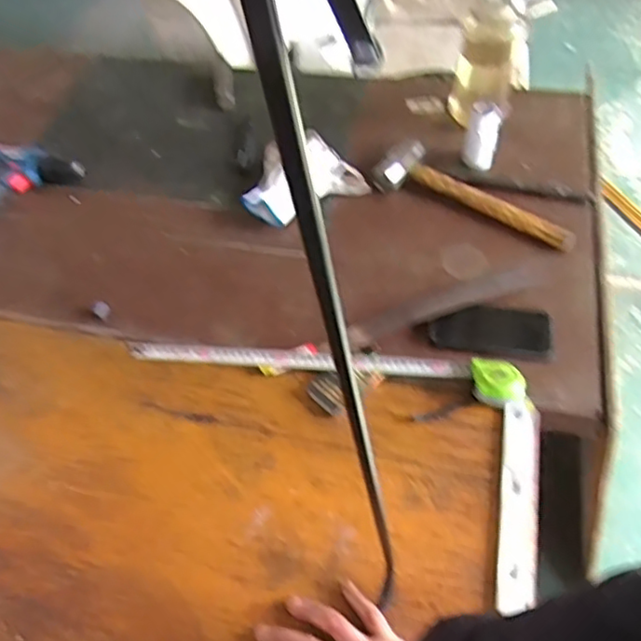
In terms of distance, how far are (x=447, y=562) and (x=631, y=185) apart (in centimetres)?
192.8

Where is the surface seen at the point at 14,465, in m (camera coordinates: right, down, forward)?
(-0.365, 0.173, 0.748)

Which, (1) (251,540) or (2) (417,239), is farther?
(2) (417,239)

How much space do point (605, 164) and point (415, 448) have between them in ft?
5.996

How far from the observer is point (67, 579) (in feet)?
2.200

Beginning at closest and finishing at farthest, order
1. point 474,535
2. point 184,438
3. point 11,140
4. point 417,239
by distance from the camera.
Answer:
point 474,535, point 184,438, point 417,239, point 11,140

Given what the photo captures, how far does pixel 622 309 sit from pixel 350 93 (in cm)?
106.4

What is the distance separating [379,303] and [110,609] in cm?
50.7

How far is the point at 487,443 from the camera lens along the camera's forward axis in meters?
0.739

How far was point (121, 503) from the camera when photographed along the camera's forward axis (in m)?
0.716

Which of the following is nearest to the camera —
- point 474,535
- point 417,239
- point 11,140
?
point 474,535

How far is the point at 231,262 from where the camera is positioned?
930 mm

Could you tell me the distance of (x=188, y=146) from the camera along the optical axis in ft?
3.651

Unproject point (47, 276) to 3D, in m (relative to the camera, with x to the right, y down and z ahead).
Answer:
(-0.403, -0.066, 0.930)

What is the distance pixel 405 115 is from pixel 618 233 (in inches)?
44.25

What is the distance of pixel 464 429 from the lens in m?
0.750

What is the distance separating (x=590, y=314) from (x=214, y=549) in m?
0.561

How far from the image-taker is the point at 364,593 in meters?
0.652

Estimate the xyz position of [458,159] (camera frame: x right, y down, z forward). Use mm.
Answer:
(240, -278, 1088)

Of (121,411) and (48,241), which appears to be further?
(48,241)

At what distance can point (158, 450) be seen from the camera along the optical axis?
75.5 cm

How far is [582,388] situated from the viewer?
2.586 feet
